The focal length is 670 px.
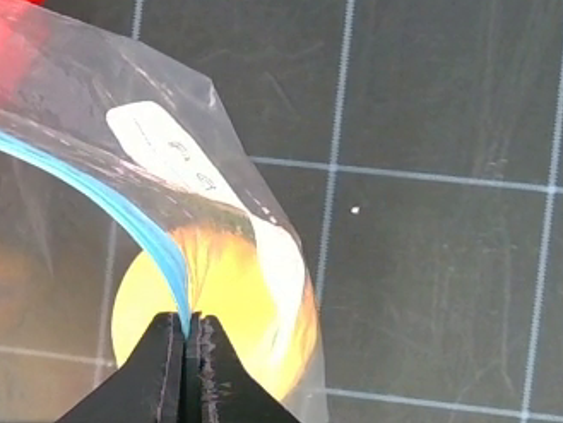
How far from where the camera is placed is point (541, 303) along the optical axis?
13.11 inches

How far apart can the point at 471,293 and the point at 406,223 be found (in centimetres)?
4.6

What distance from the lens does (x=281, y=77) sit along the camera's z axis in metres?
0.33

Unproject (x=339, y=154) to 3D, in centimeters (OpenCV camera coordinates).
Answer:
(2.7, -2.7, 33.3)

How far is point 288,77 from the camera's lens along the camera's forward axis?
0.33m

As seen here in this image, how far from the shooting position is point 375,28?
0.34 m

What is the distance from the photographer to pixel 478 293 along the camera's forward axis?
0.33 m

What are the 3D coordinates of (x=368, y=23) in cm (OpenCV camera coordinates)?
(4.1, -9.1, 33.7)

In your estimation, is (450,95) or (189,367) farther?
(450,95)

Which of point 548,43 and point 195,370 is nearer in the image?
point 195,370

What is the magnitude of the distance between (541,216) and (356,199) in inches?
3.44

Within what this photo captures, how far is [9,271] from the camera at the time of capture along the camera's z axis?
1.060 feet

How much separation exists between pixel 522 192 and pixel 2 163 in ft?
0.83

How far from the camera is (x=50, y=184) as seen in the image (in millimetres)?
325

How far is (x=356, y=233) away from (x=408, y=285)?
3.5 centimetres

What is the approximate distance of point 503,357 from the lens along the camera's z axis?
33.1 cm

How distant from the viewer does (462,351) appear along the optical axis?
0.33 meters

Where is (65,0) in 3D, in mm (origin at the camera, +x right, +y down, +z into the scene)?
(-109, -106, 332)

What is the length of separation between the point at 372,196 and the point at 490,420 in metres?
0.12

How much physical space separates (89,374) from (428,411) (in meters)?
0.17

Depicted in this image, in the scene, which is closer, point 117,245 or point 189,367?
point 189,367
